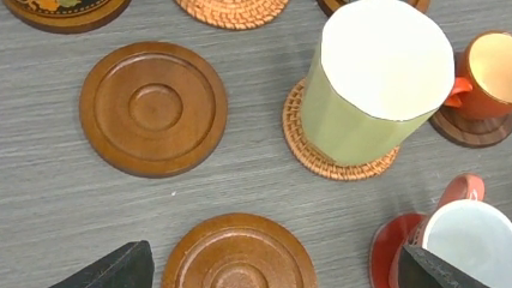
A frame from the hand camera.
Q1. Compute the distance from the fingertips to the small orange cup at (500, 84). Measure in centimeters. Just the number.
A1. 30.4

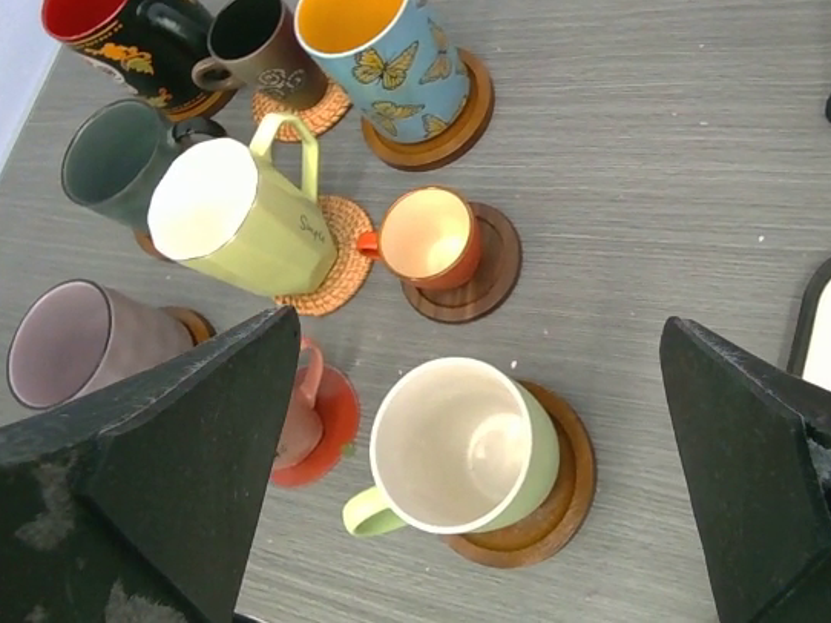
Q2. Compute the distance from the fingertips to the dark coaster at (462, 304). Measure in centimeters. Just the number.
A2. 30.1

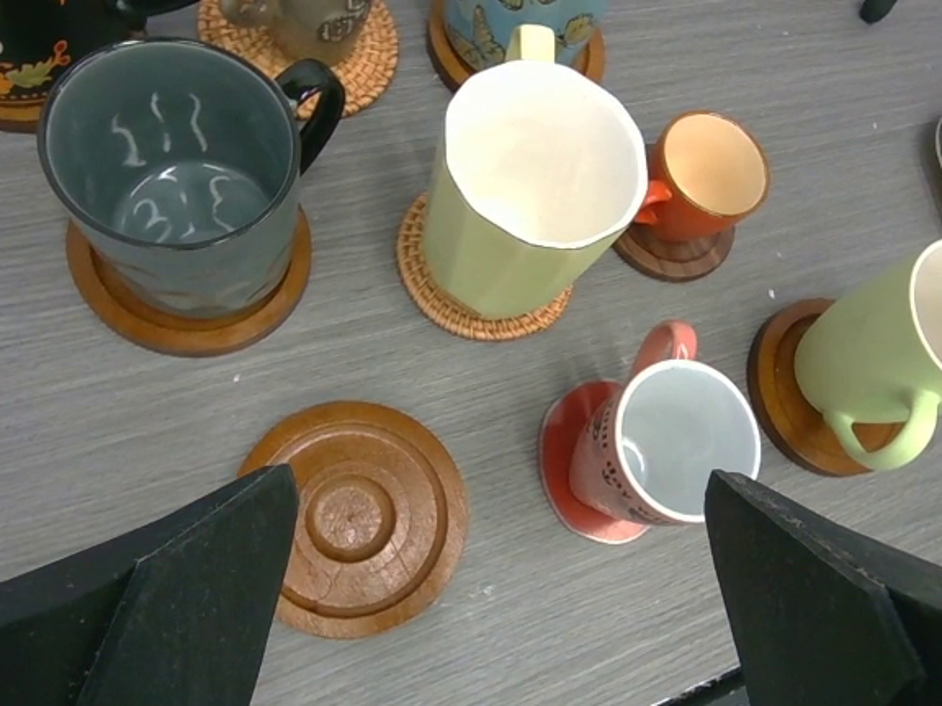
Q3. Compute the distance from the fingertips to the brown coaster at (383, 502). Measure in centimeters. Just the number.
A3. 19.7

